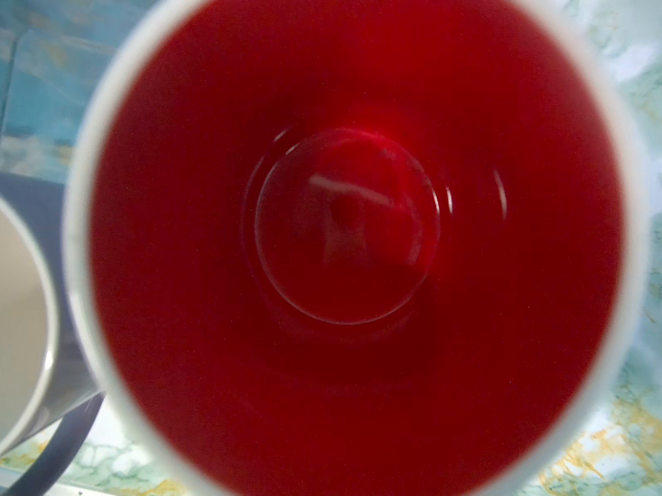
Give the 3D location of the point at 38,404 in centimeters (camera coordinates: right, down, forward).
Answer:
(-8.2, 4.1, 8.2)

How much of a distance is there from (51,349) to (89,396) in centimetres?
4.1

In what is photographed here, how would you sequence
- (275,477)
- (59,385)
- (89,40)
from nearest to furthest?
(275,477) → (59,385) → (89,40)

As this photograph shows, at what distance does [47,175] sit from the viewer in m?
0.166

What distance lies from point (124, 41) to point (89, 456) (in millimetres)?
231

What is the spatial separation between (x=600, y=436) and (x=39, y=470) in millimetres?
296

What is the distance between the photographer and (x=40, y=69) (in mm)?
163

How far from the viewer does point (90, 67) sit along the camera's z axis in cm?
16.3

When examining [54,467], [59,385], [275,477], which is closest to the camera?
[275,477]

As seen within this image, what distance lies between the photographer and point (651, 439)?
16.8cm

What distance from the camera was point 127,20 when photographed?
0.161 meters

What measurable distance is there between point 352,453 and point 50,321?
0.288 ft

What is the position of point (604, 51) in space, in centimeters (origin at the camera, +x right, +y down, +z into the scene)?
(16.4, -11.1, 15.6)

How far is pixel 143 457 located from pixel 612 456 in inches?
11.37

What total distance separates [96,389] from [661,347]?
0.985ft

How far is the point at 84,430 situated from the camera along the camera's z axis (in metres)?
0.139

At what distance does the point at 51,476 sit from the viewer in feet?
0.417

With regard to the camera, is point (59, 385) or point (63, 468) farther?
point (63, 468)

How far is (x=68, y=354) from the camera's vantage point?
85 mm

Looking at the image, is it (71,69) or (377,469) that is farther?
(71,69)

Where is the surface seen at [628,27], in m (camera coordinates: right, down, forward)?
(0.179, -0.125, 0.155)

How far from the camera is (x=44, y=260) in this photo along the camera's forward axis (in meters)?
0.080
